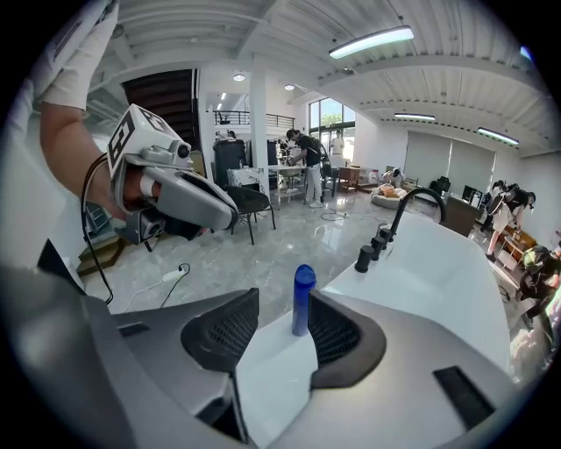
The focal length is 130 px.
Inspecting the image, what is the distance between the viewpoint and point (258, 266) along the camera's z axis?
1.256 metres

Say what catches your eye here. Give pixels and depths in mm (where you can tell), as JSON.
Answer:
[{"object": "black faucet", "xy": [403, 206], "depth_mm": 452}, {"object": "bathtub", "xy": [438, 264]}]

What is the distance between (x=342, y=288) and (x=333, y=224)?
5.864 feet

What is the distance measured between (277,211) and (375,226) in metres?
1.742

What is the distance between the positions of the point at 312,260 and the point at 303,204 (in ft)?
5.693

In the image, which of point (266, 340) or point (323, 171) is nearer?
point (266, 340)

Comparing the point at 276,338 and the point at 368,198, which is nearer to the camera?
the point at 276,338

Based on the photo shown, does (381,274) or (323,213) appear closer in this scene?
(381,274)

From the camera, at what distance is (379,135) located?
3465 millimetres

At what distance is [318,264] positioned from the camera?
126.0cm

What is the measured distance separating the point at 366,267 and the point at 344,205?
8.940 feet

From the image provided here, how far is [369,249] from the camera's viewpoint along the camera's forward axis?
0.373m

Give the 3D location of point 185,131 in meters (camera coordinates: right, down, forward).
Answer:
(-2.510, -2.440, 2.529)

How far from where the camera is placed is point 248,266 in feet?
4.107

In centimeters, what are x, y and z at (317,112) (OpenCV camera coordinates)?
(140.0, -450.4, 425.2)

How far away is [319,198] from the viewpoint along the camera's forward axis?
269.6 centimetres

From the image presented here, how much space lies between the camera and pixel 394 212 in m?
2.442

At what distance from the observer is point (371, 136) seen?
12.043 ft
